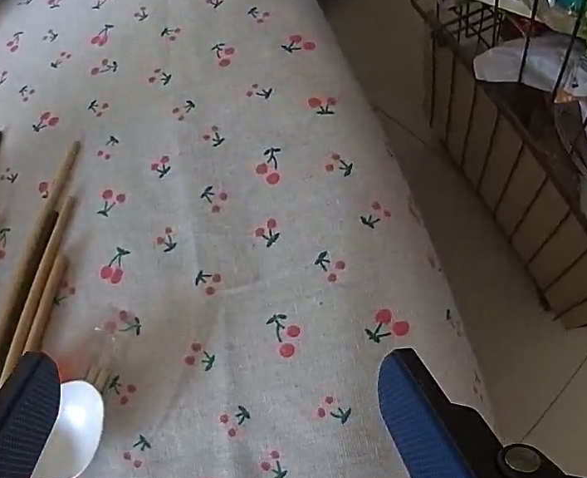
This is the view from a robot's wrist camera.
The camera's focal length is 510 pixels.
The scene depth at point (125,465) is 19.4 cm.
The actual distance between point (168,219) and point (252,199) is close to 4.1 cm.
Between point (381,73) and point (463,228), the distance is 22.1 cm.
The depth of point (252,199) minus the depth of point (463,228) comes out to -29.7 cm.
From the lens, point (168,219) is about 23.3 cm away.
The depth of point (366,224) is 21.4 cm.
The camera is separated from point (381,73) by 60.8 cm.
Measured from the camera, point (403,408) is 10.5 cm away.
